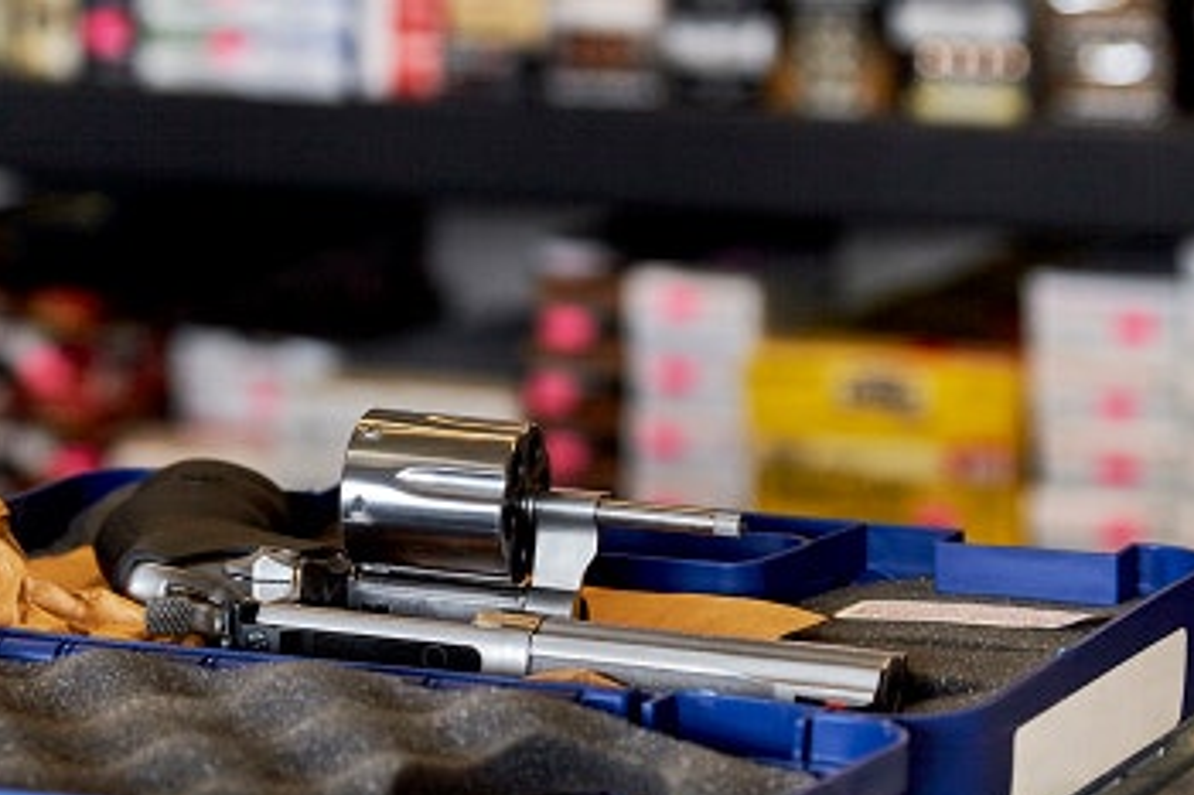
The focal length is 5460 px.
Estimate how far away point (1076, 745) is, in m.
1.276
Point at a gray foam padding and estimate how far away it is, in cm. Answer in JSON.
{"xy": [76, 738], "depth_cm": 118.7}
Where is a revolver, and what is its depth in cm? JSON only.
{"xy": [434, 568], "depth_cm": 131.4}
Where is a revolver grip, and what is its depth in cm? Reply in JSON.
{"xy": [192, 520], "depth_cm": 137.8}
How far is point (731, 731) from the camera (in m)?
1.193
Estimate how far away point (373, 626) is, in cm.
127.2
